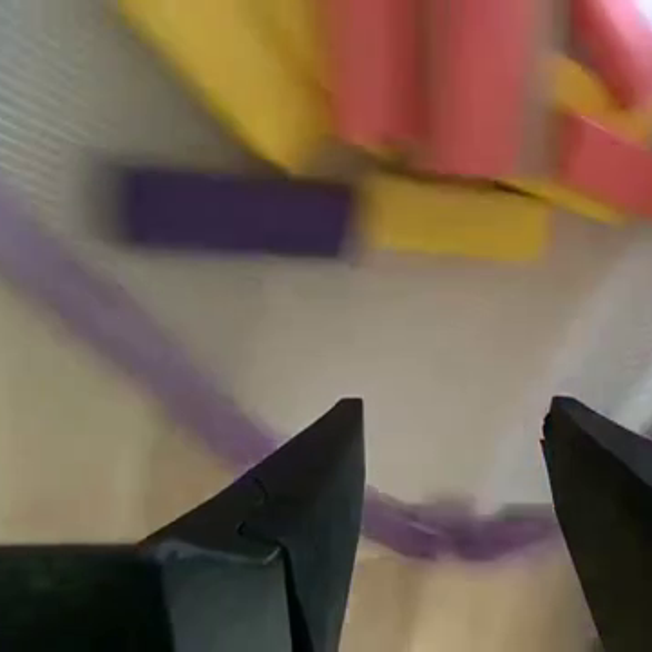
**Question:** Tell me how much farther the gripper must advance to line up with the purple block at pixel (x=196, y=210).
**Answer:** Around 8.1 cm.

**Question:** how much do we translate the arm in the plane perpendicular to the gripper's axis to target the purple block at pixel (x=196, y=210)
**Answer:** 7.3 cm to the left and 2.7 cm up.

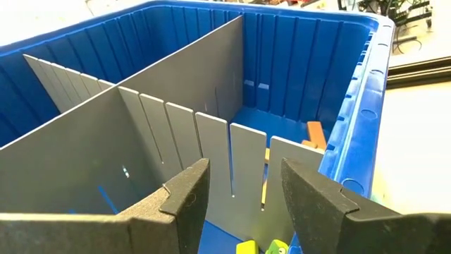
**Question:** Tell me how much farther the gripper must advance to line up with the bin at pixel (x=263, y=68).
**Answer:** Around 26.6 cm.

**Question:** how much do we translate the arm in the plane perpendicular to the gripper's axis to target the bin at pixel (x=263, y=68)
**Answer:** 4.5 cm to the right and 2.4 cm up.

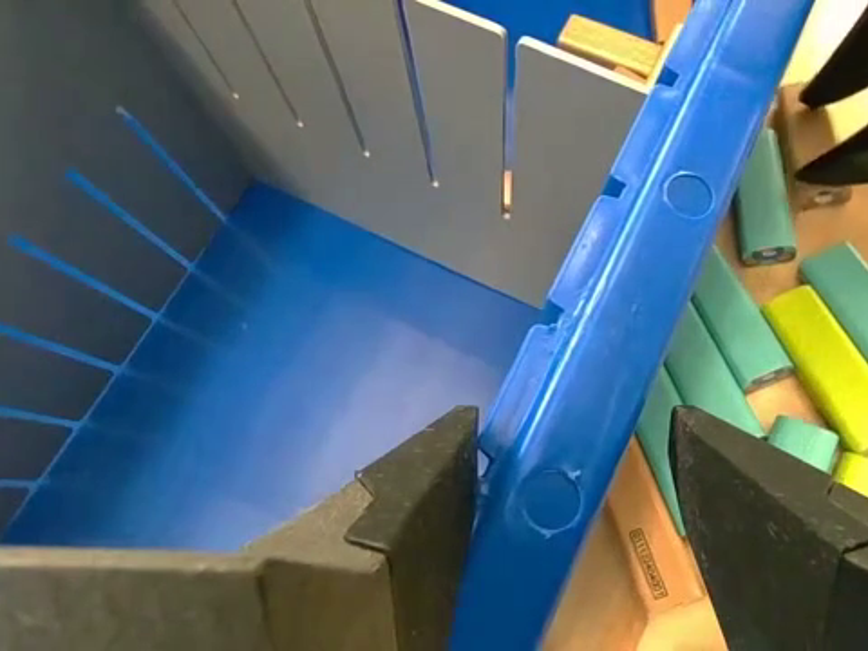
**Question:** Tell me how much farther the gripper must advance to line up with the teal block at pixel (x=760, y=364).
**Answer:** Around 13.9 cm.

